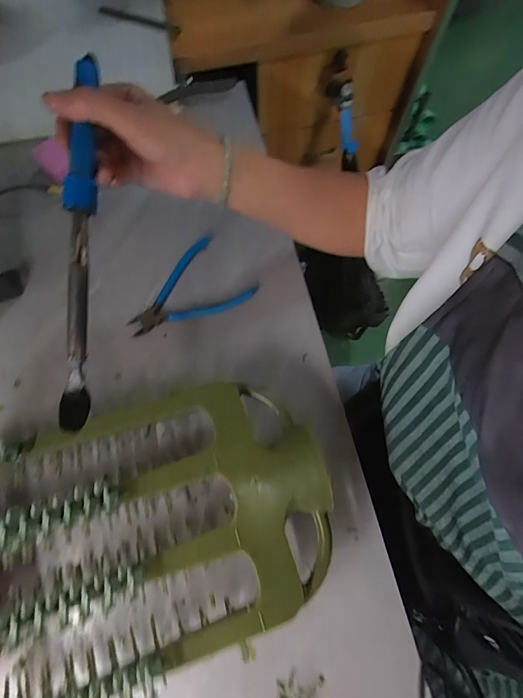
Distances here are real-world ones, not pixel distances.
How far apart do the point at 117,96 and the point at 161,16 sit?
479 millimetres

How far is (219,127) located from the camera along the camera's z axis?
638 millimetres

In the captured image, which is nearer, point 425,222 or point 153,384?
point 425,222

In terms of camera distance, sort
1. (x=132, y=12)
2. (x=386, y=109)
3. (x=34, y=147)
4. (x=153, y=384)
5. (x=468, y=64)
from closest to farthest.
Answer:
1. (x=153, y=384)
2. (x=34, y=147)
3. (x=132, y=12)
4. (x=386, y=109)
5. (x=468, y=64)

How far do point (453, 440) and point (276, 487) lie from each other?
17.0 centimetres

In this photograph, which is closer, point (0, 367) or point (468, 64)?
point (0, 367)

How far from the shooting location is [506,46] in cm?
113.5

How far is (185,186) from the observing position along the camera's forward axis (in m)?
0.335

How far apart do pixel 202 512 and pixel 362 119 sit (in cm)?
79.5

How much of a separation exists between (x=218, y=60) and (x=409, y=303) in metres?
0.555

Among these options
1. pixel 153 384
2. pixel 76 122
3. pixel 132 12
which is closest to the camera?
pixel 76 122

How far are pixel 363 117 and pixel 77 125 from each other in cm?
66.2

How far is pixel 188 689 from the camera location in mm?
314

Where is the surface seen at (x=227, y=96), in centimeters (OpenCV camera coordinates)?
(-5.3, -39.6, 57.2)

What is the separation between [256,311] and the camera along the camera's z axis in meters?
0.433

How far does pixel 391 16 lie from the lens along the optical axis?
604 millimetres

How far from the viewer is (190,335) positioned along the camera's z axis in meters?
0.424

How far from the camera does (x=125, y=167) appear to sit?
0.340 metres

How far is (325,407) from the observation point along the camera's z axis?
0.403 meters

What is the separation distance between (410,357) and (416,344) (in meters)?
0.015

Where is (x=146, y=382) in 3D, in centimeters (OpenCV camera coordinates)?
(-13.2, 3.8, 41.7)

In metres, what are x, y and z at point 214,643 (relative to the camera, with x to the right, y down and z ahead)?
(-0.036, 0.223, 0.275)

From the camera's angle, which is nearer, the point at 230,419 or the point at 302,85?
the point at 230,419
